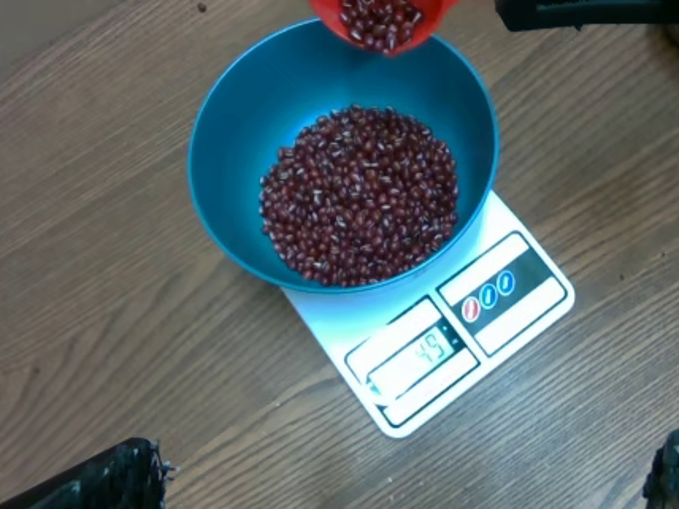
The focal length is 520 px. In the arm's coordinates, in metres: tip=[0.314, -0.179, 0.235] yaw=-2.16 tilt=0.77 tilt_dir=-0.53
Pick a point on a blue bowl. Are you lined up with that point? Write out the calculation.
Blue bowl: pixel (303, 73)
Where the gripper would land if lowered vertically: (432, 458)
Error right in the image ≈ -0.078 m
Error up in the image ≈ 0.229 m
Image right, in the arm's axes = (cos(yaw), sin(yaw)) = (cos(-2.16), sin(-2.16)) = (-0.556, -0.831)
Image up, in the arm's axes = (-sin(yaw), cos(yaw)) = (0.831, -0.556)
Move = error right · image right + error up · image up = -0.078 · (-0.556, -0.831) + 0.229 · (0.831, -0.556) = (0.234, -0.063) m
New position = tip + move = (0.314, -0.179) + (0.234, -0.063) = (0.548, -0.242) m
Length of the move = √(0.234² + (-0.063)²) = 0.242 m
Lined up (within 0.02 m)? 0.242 ≥ 0.02, so no
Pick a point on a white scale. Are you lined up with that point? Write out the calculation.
White scale: pixel (416, 335)
Where the gripper would land if lowered vertically: (432, 458)
Error right in the image ≈ -0.009 m
Error up in the image ≈ 0.075 m
Image right, in the arm's axes = (cos(yaw), sin(yaw)) = (cos(-2.16), sin(-2.16)) = (-0.556, -0.831)
Image up, in the arm's axes = (-sin(yaw), cos(yaw)) = (0.831, -0.556)
Move = error right · image right + error up · image up = -0.009 · (-0.556, -0.831) + 0.075 · (0.831, -0.556) = (0.067, -0.034) m
New position = tip + move = (0.314, -0.179) + (0.067, -0.034) = (0.381, -0.213) m
Length of the move = √(0.067² + (-0.034)²) = 0.075 m
Lined up (within 0.02 m)? 0.075 ≥ 0.02, so no
